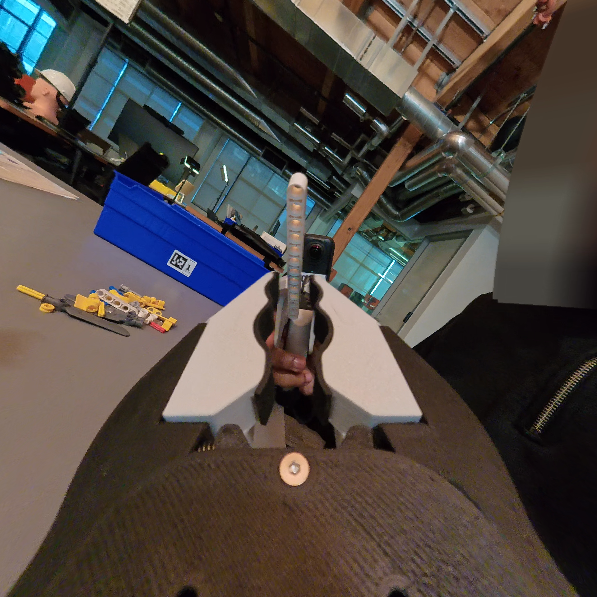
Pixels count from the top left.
- The blue bin at (168, 232) is how far from the camera?
- 16.0in
- Is pixel (24, 294) in front of pixel (106, 414), as seen from the camera?
- No
- Please estimate how far the blue bin at (168, 232) lies from pixel (24, 294).
- 9.4in
- Could you check which is nearer to the camera, pixel (7, 347) or pixel (246, 54)?
- Pixel (7, 347)
